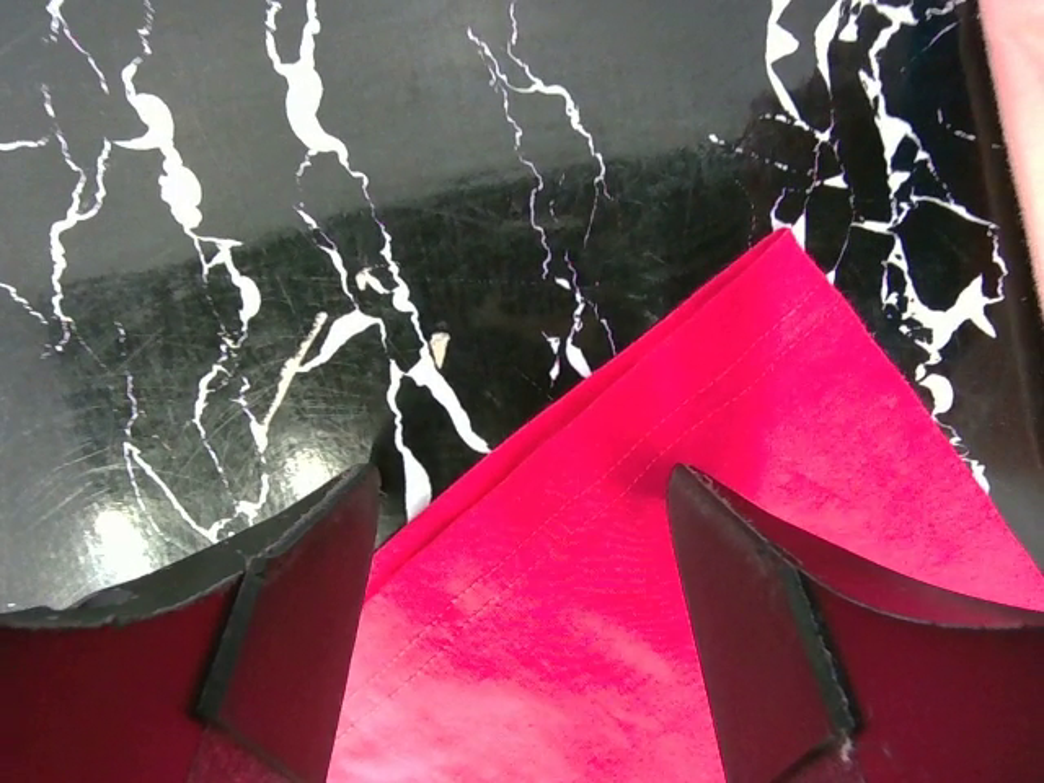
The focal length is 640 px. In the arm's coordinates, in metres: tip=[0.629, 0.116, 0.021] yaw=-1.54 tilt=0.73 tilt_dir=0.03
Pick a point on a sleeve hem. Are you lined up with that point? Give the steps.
Sleeve hem: at (612, 400)
Spot straight below the gripper: (521, 479)
Gap right in the picture ≈ 0.021 m
Gap up in the picture ≈ 0.018 m
Picture right, in the arm's axes = (cos(yaw), sin(yaw)) = (cos(-1.54), sin(-1.54)) = (0.031, -1.000)
Picture up, in the arm's axes = (-sin(yaw), cos(yaw)) = (1.000, 0.031)
Move = gap right · picture right + gap up · picture up = 0.021 · (0.031, -1.000) + 0.018 · (1.000, 0.031) = (0.019, -0.020) m
New position = tip + move = (0.629, 0.116) + (0.019, -0.020) = (0.648, 0.096) m
Length of the move = √(0.019² + (-0.020)²) = 0.028 m
Lined up (within 0.02 m)? 0.028 ≥ 0.02, so no
